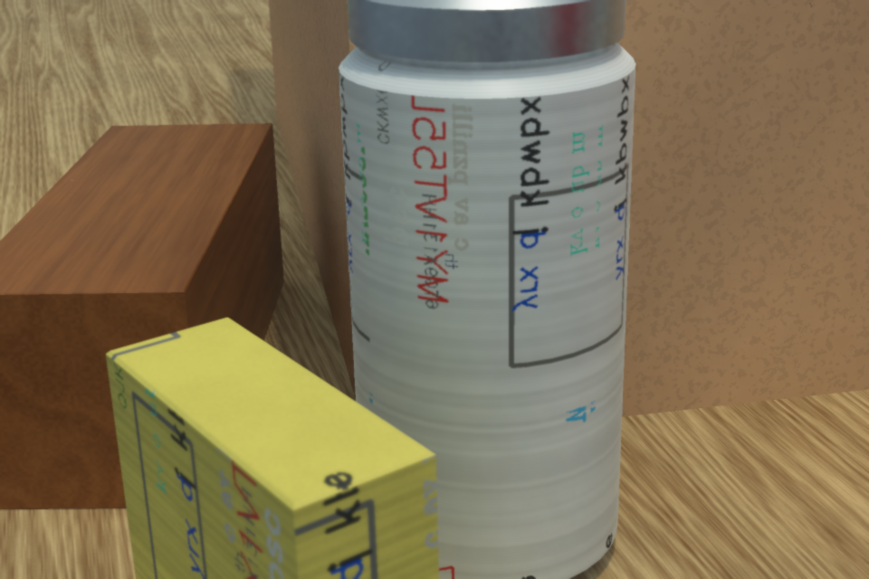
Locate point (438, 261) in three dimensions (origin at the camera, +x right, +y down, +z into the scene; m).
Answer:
(0.001, -0.006, 0.280)

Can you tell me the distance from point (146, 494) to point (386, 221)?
79 millimetres

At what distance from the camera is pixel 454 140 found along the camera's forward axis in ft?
0.88

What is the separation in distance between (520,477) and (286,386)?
81 mm

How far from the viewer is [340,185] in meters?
0.41

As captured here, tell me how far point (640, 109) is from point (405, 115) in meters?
0.12

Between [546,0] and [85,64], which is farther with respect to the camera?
[85,64]

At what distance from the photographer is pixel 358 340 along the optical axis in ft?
1.02

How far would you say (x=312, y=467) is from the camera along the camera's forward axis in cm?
21.2

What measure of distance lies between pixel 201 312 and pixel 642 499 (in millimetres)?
136

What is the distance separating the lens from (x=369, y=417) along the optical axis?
22.8cm

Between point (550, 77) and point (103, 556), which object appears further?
point (103, 556)

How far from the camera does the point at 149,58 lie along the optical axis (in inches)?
36.92

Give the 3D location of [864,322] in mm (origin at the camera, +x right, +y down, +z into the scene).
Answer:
(139, 11, 410)

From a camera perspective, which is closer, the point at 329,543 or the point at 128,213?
the point at 329,543

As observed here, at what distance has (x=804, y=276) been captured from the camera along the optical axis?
0.40 meters

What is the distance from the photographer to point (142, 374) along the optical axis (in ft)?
0.81
